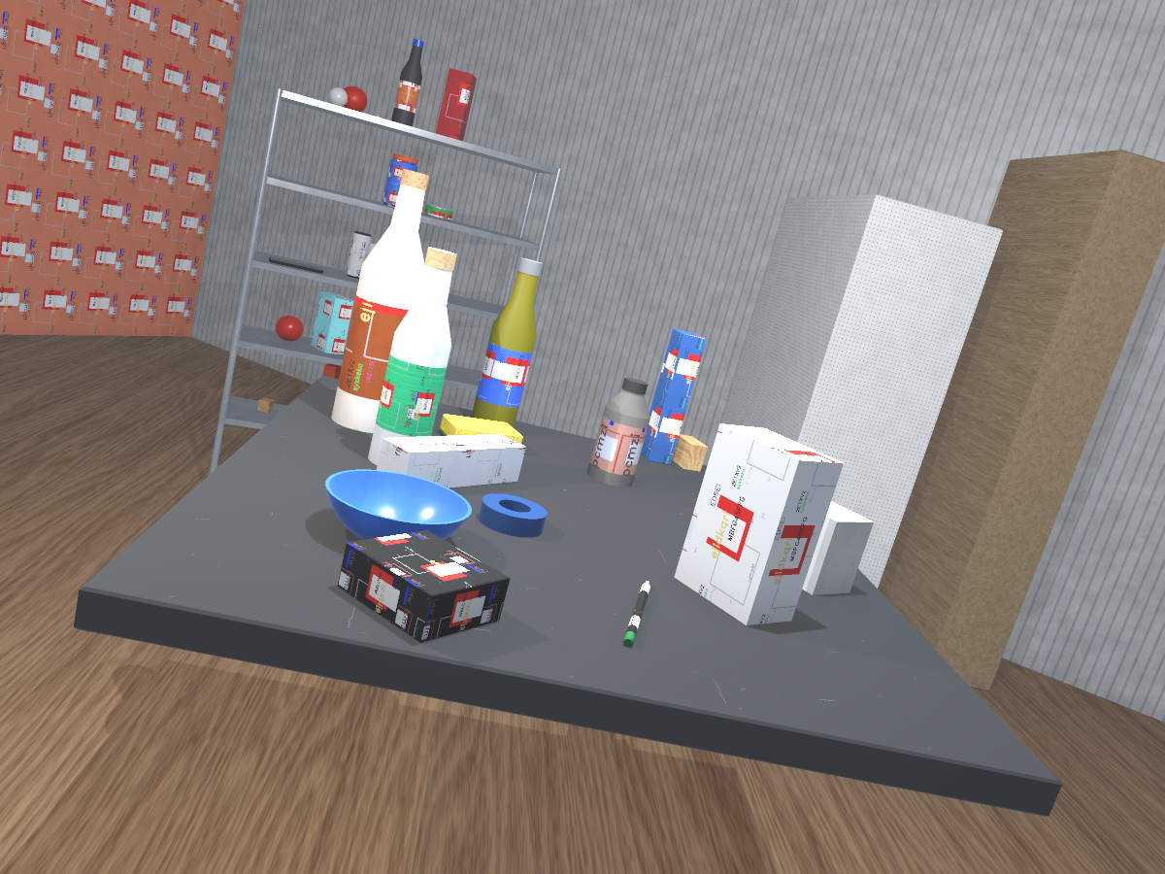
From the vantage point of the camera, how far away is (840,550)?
0.926 metres

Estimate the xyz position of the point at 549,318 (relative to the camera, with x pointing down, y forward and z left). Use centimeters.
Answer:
(-48.4, 377.3, 13.6)

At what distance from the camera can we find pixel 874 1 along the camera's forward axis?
3125mm

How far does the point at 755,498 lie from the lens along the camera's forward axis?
2.628 ft

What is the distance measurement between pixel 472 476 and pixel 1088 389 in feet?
7.332

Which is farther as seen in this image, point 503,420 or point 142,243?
point 142,243

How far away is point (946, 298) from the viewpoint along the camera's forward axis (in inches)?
101.92

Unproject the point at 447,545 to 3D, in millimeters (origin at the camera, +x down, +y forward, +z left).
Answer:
(83, 707, 103)

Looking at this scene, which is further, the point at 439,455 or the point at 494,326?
the point at 494,326

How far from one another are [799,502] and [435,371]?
1.297ft

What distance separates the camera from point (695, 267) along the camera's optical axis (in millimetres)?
3482

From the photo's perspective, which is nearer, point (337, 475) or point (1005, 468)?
point (337, 475)

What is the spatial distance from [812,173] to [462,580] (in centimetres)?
294.7

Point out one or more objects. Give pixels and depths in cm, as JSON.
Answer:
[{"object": "pen", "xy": [637, 615], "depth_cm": 74.3}]

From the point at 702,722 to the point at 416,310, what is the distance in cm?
51.5

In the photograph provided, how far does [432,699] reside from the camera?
1963mm

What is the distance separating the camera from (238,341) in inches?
102.77

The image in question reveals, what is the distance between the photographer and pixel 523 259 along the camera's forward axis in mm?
1195
